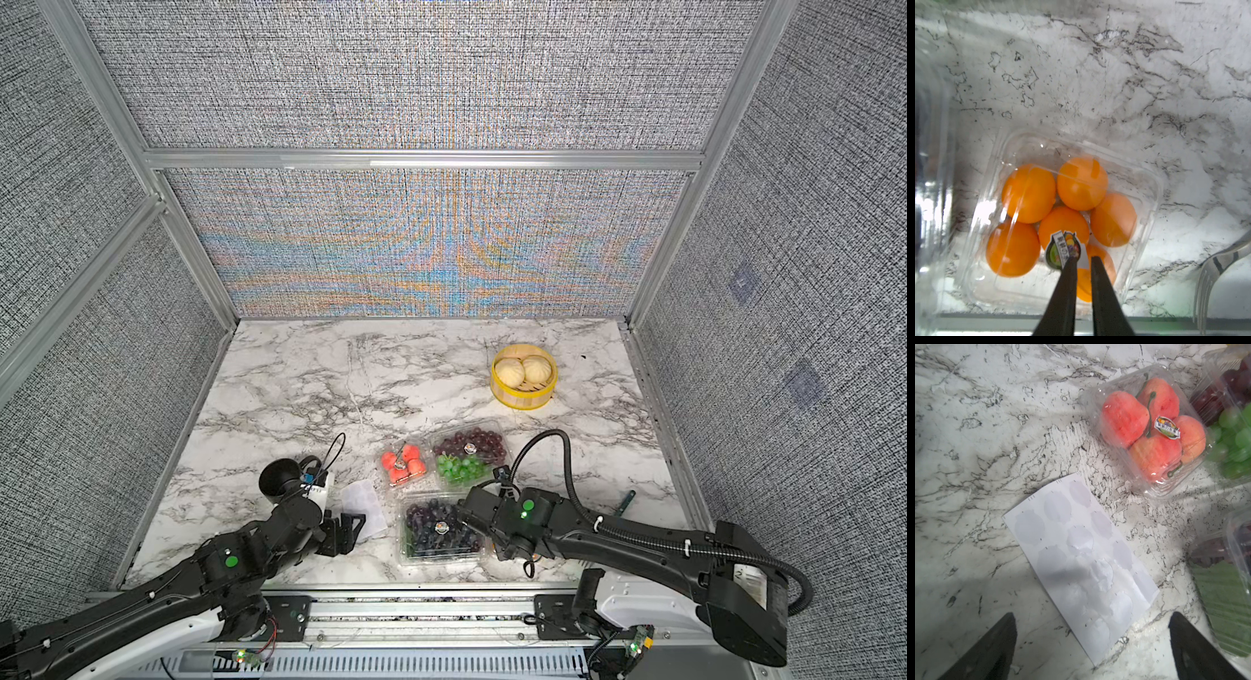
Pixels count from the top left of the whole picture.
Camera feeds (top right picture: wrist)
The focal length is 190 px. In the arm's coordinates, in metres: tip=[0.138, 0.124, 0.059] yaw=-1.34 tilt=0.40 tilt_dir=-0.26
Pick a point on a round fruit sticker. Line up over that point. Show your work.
Round fruit sticker: at (1063, 250)
Spot straight below the gripper: (1079, 245)
Error right in the picture ~ -0.009 m
Error up in the picture ~ -0.001 m
Picture right, in the arm's axes = (cos(yaw), sin(yaw)) = (cos(-1.34), sin(-1.34)) = (0.229, -0.973)
Picture up, in the arm's axes = (-sin(yaw), cos(yaw)) = (0.973, 0.229)
Move = error right * picture right + error up * picture up = -0.009 * (0.229, -0.973) + (-0.001) * (0.973, 0.229) = (-0.003, 0.009) m
Goal = tip + move = (0.138, 0.124) + (-0.003, 0.009) = (0.135, 0.133) m
Length of the move = sqrt((-0.003)**2 + 0.009**2) = 0.009 m
Lined up before the move (within 0.02 m)? 0.009 < 0.02, so yes
